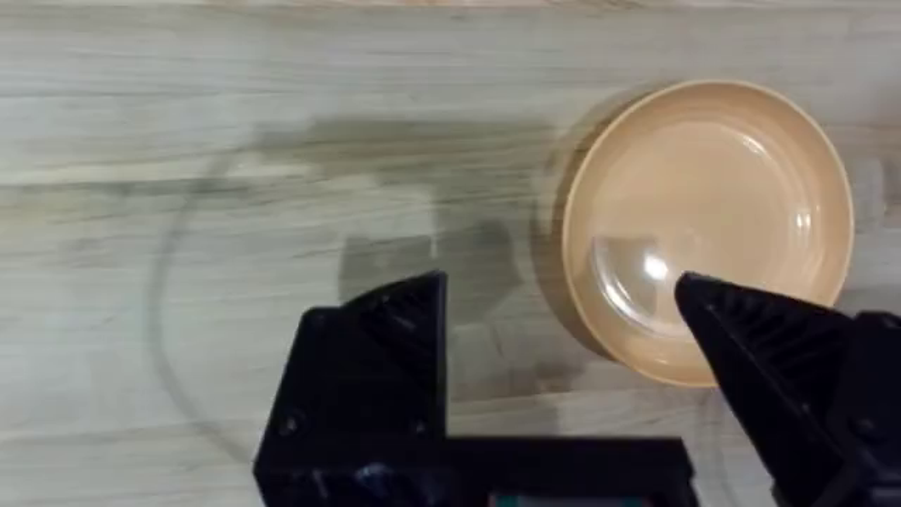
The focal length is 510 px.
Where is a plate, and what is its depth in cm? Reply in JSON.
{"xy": [711, 195], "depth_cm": 32.5}
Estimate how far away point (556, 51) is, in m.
0.313
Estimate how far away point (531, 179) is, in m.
0.313
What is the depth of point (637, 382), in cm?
32.4
